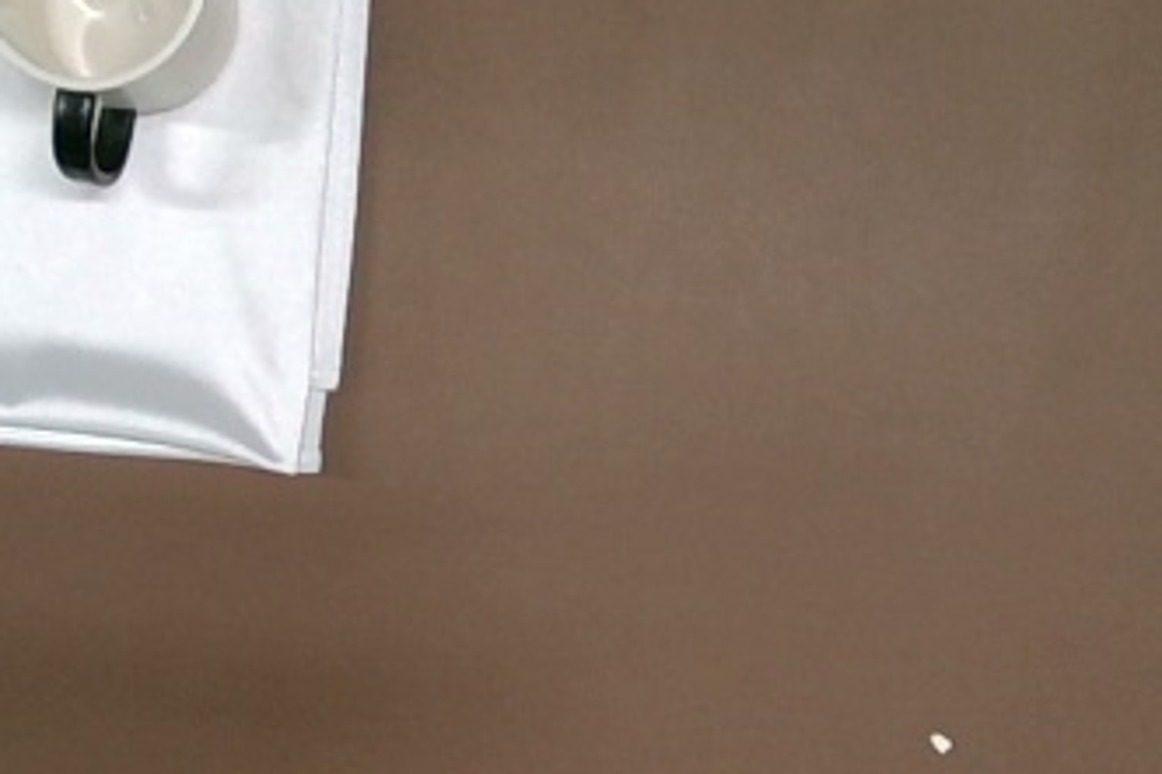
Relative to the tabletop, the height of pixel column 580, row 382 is 0 cm.
